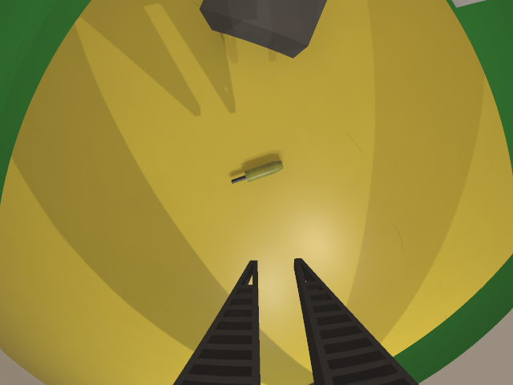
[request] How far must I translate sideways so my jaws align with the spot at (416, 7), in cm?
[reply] 14.7 centimetres right
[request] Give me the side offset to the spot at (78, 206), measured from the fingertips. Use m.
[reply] 0.213 metres left
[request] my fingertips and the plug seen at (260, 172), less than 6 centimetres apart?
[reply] no
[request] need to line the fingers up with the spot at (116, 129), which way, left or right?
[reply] left
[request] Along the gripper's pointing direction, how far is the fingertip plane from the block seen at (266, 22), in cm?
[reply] approx. 3.8 centimetres
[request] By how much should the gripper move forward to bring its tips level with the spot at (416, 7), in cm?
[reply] approx. 9.5 centimetres
